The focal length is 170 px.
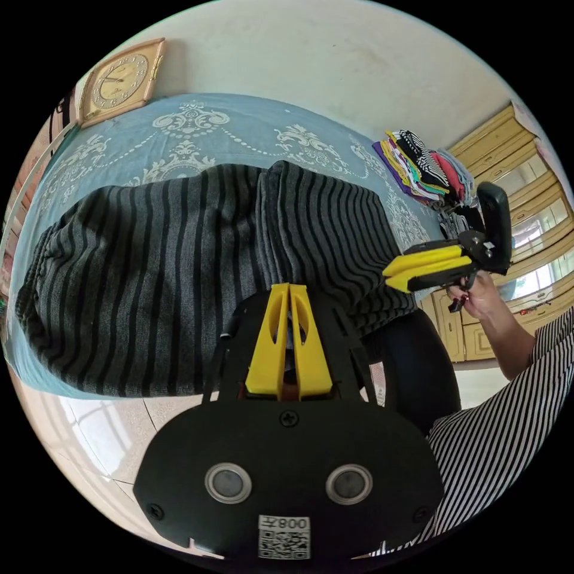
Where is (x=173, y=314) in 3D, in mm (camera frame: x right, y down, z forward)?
(-166, 30, 203)

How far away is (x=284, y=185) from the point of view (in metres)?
0.27

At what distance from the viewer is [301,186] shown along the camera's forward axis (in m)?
0.29

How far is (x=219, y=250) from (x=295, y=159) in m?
0.42

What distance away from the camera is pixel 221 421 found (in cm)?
4.5

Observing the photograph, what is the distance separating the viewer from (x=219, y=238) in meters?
0.25

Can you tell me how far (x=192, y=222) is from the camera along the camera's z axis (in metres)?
0.24

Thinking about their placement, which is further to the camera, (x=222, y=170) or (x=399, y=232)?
(x=399, y=232)

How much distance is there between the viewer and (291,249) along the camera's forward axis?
10.66 inches

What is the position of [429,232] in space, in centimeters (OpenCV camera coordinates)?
(83.0, -35.6, 75.9)

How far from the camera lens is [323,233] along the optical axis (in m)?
0.31

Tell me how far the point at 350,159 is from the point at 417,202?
63.3cm

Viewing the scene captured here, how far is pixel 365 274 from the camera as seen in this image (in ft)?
1.05

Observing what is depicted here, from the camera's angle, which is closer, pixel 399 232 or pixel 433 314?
pixel 399 232

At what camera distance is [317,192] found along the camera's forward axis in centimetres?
31.5

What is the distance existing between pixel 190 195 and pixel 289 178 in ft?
0.59

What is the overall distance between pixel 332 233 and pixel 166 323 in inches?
12.99

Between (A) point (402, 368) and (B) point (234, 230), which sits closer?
(B) point (234, 230)

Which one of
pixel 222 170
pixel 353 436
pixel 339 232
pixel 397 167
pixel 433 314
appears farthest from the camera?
pixel 433 314

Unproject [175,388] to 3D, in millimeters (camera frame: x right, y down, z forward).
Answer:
(-133, 112, 148)

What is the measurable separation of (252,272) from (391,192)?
85.4cm

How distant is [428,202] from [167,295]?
1514mm

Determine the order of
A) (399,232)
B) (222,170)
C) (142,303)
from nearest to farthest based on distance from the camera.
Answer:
1. (142,303)
2. (222,170)
3. (399,232)
